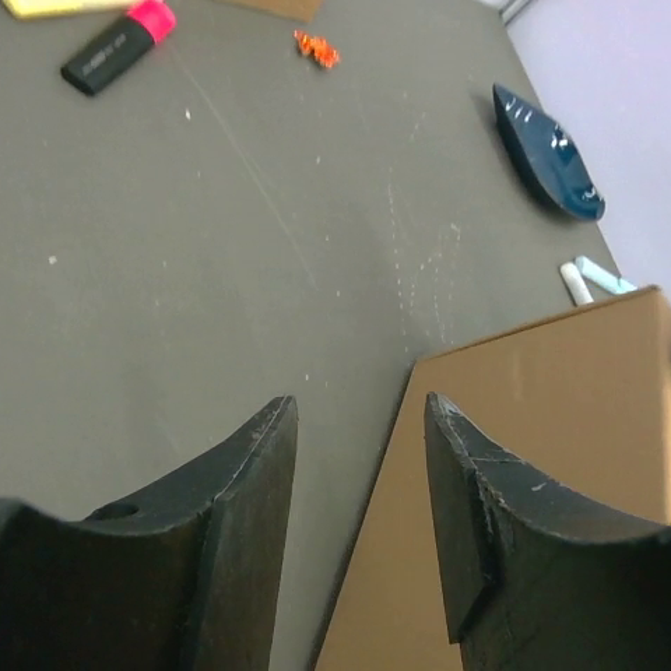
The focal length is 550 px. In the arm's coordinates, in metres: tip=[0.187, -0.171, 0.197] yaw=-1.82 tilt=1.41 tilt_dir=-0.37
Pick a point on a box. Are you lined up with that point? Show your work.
Box: at (579, 390)
Going straight down, the gripper lands at: (150, 512)
Error right in the image ≈ 0.174 m
Error up in the image ≈ 0.061 m
Image right, in the arm's axes = (cos(yaw), sin(yaw)) = (cos(-1.82), sin(-1.82)) = (-0.247, -0.969)
Image up, in the arm's axes = (-sin(yaw), cos(yaw)) = (0.969, -0.247)
Move = error right · image right + error up · image up = 0.174 · (-0.247, -0.969) + 0.061 · (0.969, -0.247) = (0.016, -0.184) m
Goal = tip + move = (0.187, -0.171) + (0.016, -0.184) = (0.203, -0.355) m
Distance to move = √(0.016² + (-0.184)²) = 0.185 m
Lined up (within 0.02 m)? 0.185 ≥ 0.02, so no
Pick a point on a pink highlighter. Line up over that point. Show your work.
Pink highlighter: at (141, 38)
Going straight down, the gripper lands at: (150, 512)
Error right in the image ≈ -0.070 m
Error up in the image ≈ 0.308 m
Image right, in the arm's axes = (cos(yaw), sin(yaw)) = (cos(-1.82), sin(-1.82)) = (-0.247, -0.969)
Image up, in the arm's axes = (-sin(yaw), cos(yaw)) = (0.969, -0.247)
Move = error right · image right + error up · image up = -0.070 · (-0.247, -0.969) + 0.308 · (0.969, -0.247) = (0.316, -0.008) m
Goal = tip + move = (0.187, -0.171) + (0.316, -0.008) = (0.503, -0.179) m
Distance to move = √(0.316² + (-0.008)²) = 0.316 m
Lined up to begin with (within 0.02 m)? 0.316 ≥ 0.02, so no
